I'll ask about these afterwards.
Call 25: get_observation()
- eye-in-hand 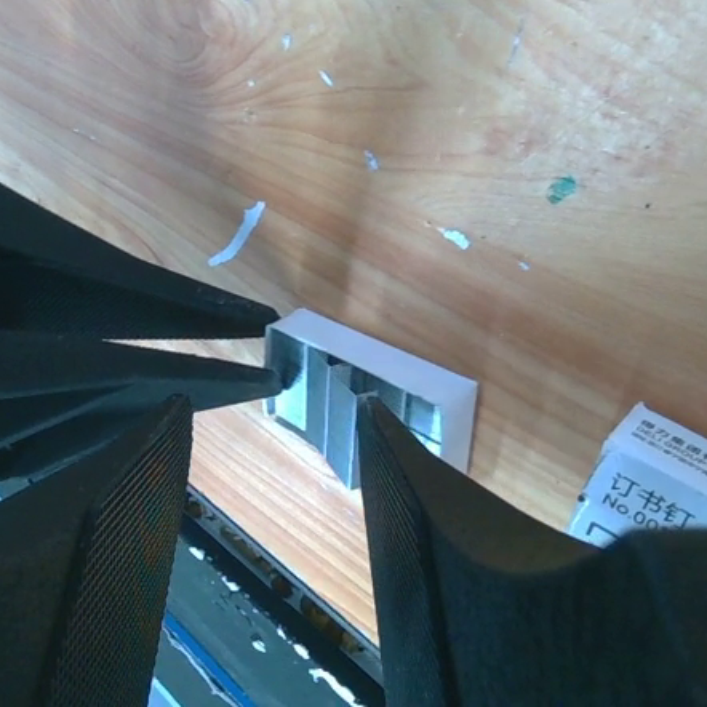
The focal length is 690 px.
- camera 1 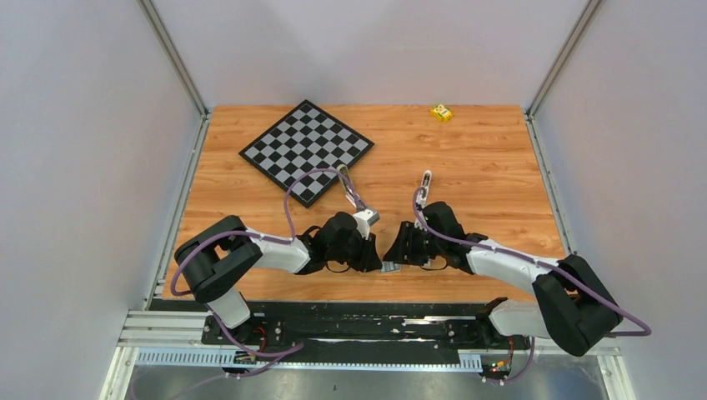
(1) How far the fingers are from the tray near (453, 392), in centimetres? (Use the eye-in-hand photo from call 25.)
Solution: 4.0
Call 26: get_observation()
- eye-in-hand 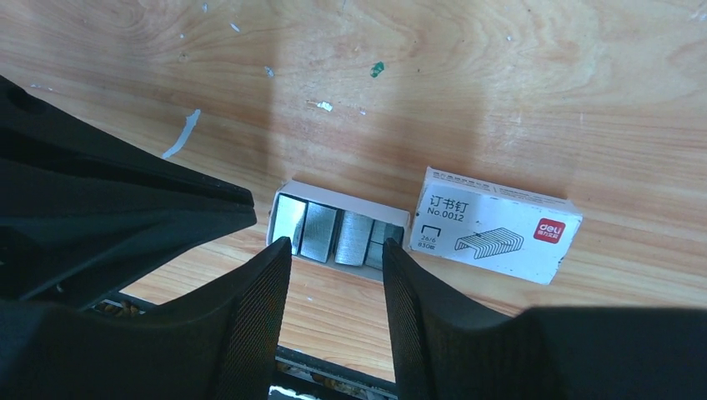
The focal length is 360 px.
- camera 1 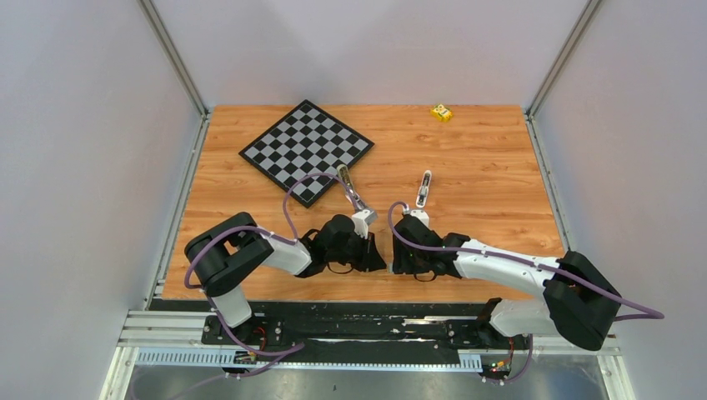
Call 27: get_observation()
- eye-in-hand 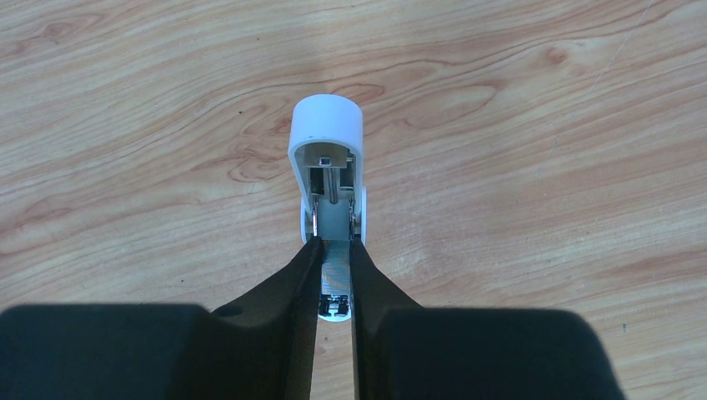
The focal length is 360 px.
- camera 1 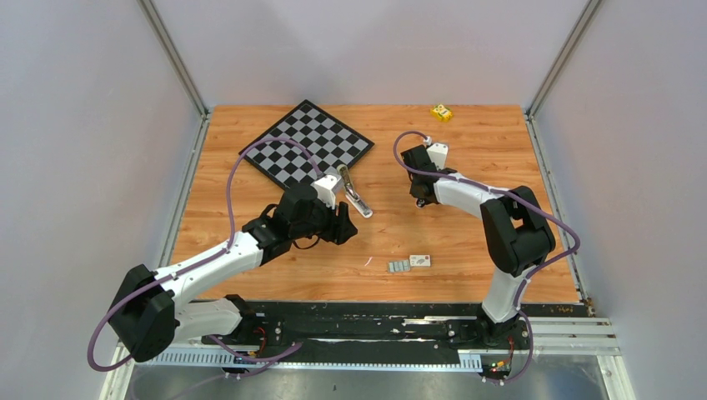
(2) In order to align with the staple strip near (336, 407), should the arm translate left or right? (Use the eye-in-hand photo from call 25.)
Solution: right
